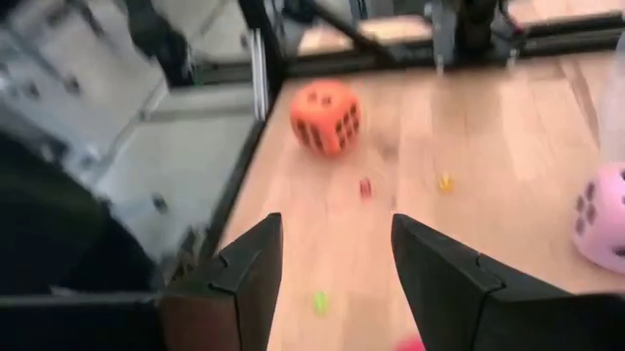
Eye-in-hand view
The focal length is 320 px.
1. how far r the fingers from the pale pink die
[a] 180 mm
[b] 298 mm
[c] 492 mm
[b]
